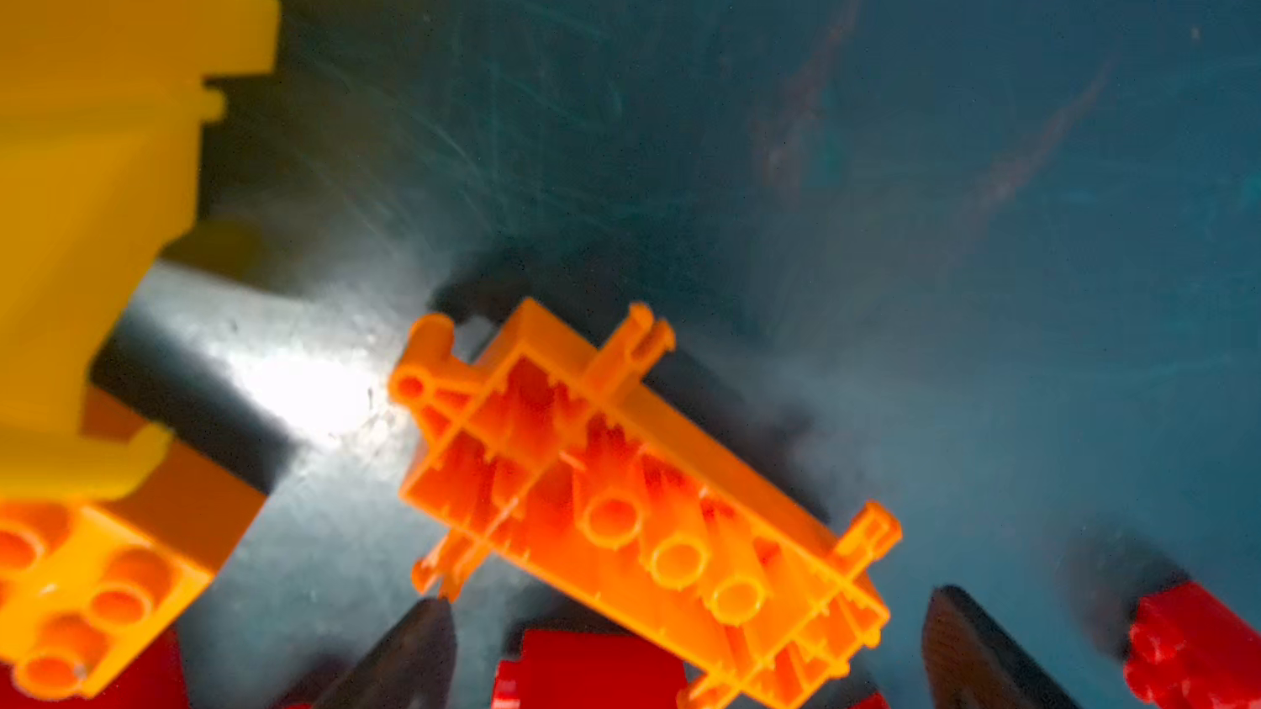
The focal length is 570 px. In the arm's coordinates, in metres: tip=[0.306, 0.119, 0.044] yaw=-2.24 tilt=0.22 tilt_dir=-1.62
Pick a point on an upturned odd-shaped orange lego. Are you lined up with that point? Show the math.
Upturned odd-shaped orange lego: pixel (637, 510)
Going straight down, the gripper lands at: (651, 580)
Error right in the image: about -0.002 m
Error up in the image: about 0.015 m
Image right, in the arm's axes = (cos(yaw), sin(yaw)) = (cos(-2.24), sin(-2.24)) = (-0.620, -0.784)
Image up, in the arm's axes = (-sin(yaw), cos(yaw)) = (0.784, -0.620)
Move = error right * image right + error up * image up = -0.002 * (-0.620, -0.784) + 0.015 * (0.784, -0.620) = (0.013, -0.008) m
Goal = tip + move = (0.306, 0.119) + (0.013, -0.008) = (0.319, 0.111) m
Length of the move = sqrt(0.013^2 + (-0.008)^2) = 0.015 m
Lined up (within 0.02 m)? 0.015 < 0.02, so yes
